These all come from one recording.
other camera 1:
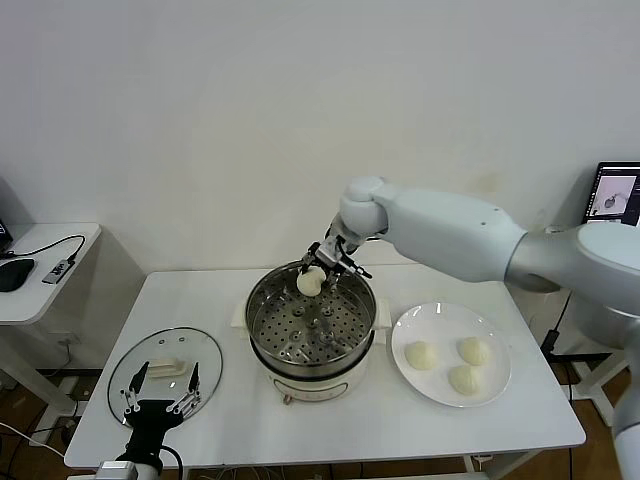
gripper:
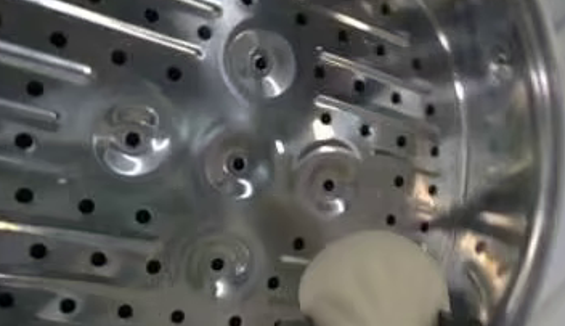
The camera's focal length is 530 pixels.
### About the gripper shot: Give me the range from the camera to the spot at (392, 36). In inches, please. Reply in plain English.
From the lens, the spot at (392, 36) is about 11.7 in away.

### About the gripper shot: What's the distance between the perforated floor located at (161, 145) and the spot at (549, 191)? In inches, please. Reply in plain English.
The Euclidean distance from the perforated floor located at (161, 145) to the spot at (549, 191) measures 7.7 in.

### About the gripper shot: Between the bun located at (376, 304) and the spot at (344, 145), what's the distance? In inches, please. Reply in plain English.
The actual distance between the bun located at (376, 304) and the spot at (344, 145) is close to 3.8 in.

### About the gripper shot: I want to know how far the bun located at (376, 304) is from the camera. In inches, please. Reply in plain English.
The picture puts the bun located at (376, 304) at a depth of 8.8 in.

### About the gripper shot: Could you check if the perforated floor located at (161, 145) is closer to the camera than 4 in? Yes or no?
No.

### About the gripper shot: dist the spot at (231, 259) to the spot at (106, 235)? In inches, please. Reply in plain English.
Measured point to point, the spot at (231, 259) and the spot at (106, 235) are 2.4 in apart.

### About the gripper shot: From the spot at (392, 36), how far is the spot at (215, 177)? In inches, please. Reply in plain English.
The segment joining the spot at (392, 36) and the spot at (215, 177) has a length of 5.0 in.

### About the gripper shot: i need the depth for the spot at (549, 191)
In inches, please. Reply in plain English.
The spot at (549, 191) is at a depth of 10.2 in.

